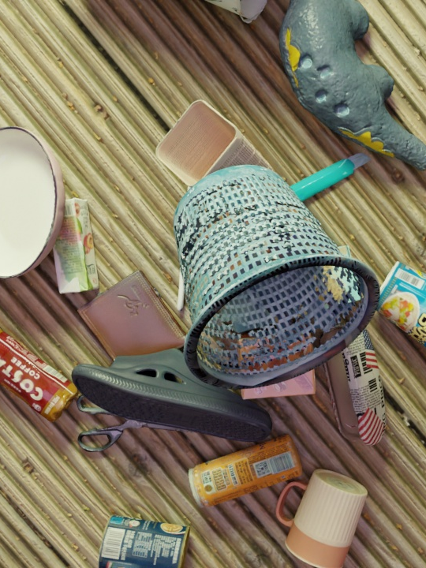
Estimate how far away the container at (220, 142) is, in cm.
90.6
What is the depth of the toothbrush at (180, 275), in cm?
97.3
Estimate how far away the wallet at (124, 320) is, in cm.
97.4
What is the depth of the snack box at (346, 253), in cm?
96.0
